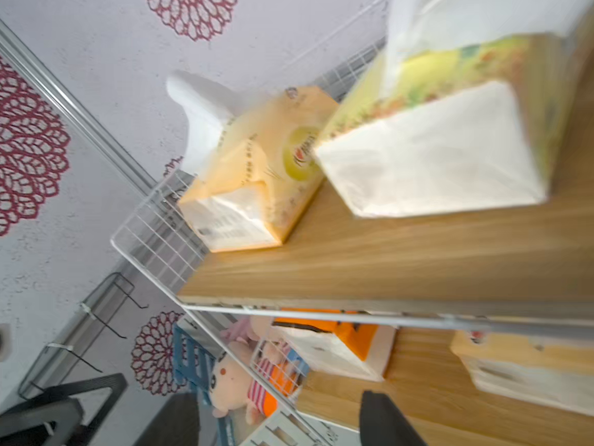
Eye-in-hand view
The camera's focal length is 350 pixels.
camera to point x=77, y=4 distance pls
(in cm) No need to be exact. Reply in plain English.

Along the camera's viewing axis, point x=77, y=4 is 55 cm out.

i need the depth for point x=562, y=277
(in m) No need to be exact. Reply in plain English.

The estimated depth of point x=562, y=277 from the camera is 0.11 m.

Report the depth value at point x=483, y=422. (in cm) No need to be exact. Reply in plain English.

Point x=483, y=422 lies at roughly 25 cm from the camera.

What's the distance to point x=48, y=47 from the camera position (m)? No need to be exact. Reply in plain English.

The distance from the camera to point x=48, y=47 is 0.63 m.

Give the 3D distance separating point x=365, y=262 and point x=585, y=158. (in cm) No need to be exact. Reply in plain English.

Taking depth into account, point x=365, y=262 and point x=585, y=158 are 9 cm apart.

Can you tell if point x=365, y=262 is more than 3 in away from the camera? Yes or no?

Yes

